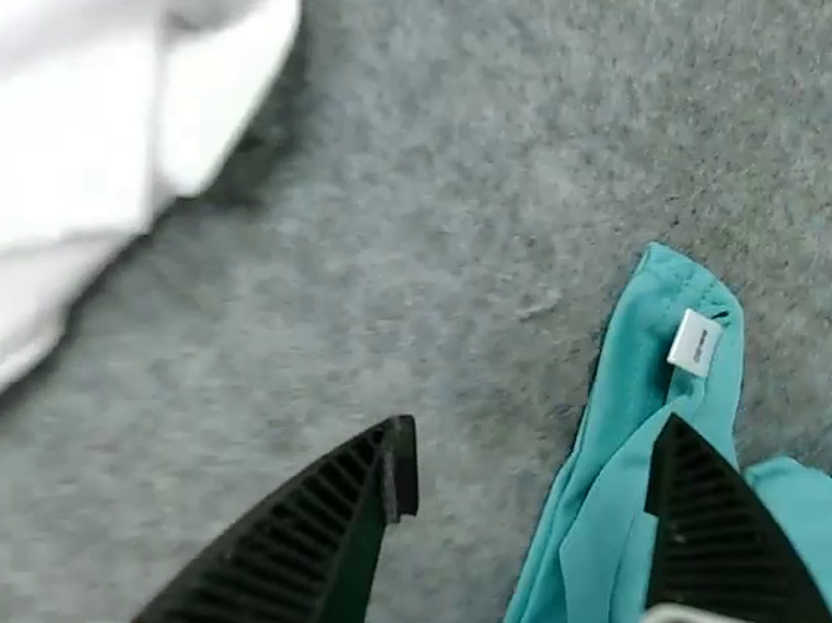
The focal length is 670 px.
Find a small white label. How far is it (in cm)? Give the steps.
Pixel: (698, 344)
Edges: (685, 371), (705, 317)
Size in the image = √((705 − 685)² + (371 − 317)²) = 58 px
Real size ≈ 1.5 cm
Depth = focal length × real size / size in the image = 670 × 1.5 / 58 = 17.3 cm
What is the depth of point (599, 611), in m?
0.182
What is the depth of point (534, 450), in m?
0.180
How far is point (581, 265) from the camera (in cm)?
17.7
